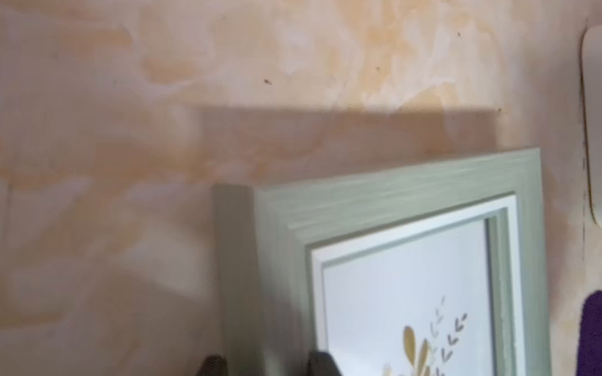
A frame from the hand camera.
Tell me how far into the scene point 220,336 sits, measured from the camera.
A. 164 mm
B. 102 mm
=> B
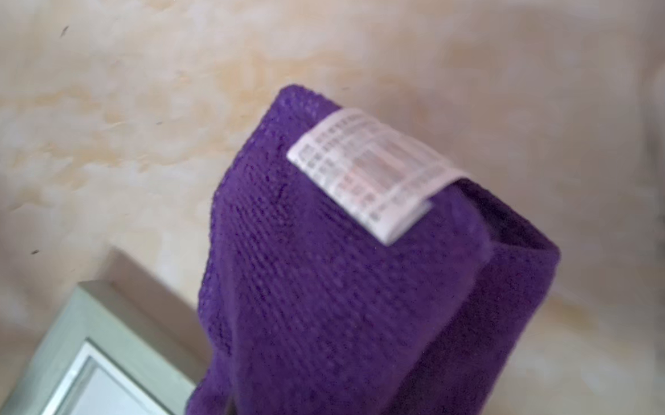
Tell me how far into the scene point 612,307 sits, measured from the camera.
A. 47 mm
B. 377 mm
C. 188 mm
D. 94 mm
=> C
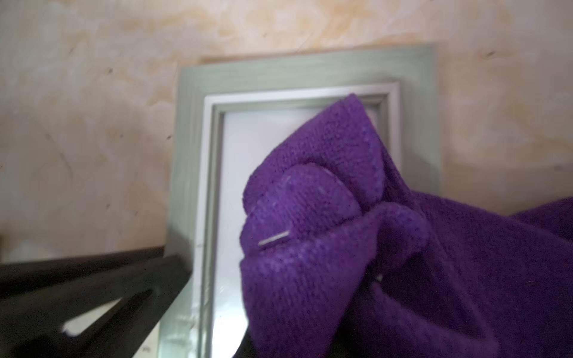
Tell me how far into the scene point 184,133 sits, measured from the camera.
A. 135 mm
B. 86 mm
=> A
